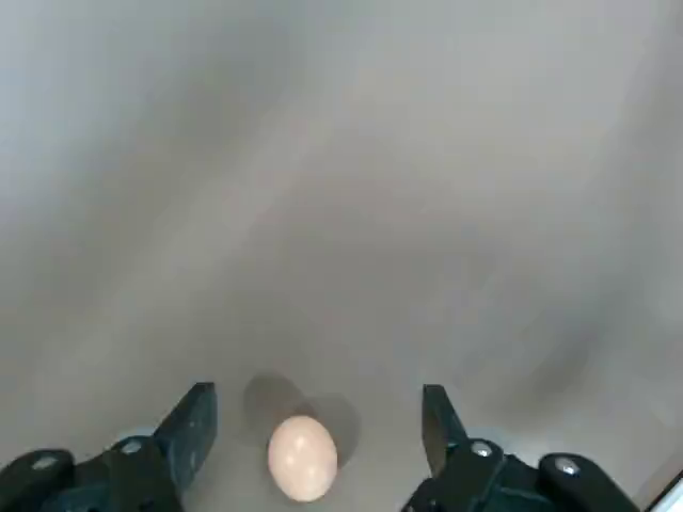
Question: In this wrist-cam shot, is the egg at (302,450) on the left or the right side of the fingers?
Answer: left

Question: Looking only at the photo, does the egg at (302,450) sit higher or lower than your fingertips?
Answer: lower

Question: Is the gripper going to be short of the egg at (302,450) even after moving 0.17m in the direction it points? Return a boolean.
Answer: false

